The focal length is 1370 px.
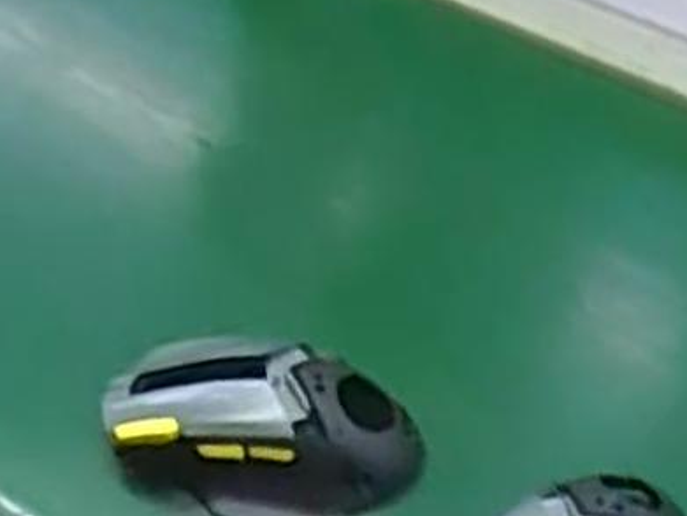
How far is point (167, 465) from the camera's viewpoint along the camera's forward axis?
514 millimetres

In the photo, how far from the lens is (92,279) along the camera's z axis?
106.9 cm

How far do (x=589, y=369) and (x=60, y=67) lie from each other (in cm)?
43.9

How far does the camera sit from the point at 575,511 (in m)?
0.475

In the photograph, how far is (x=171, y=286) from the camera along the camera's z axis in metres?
1.071

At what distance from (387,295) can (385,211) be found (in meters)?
0.089

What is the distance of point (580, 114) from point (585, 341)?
9.12 inches

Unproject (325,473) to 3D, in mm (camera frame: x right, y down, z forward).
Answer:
(-6, 81, 520)

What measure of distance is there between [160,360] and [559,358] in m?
0.548

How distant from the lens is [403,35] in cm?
82.3

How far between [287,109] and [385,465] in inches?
17.83

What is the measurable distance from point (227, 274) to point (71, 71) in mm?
204

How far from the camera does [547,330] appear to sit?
1.023 m

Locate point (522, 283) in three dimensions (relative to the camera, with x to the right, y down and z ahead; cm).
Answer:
(13.2, 1.9, 99.9)

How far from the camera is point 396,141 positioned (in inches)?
36.71

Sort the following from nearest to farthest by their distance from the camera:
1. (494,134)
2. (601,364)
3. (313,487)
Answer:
(313,487) → (494,134) → (601,364)

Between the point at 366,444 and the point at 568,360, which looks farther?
the point at 568,360

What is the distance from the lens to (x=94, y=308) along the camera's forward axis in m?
1.097

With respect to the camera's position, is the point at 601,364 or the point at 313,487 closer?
the point at 313,487

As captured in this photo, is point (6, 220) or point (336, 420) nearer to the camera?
point (336, 420)

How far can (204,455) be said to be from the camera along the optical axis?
50.9 cm

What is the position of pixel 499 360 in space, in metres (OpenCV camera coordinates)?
(0.121, 0.080, 1.052)

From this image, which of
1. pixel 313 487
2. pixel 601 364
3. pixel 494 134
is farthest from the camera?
pixel 601 364
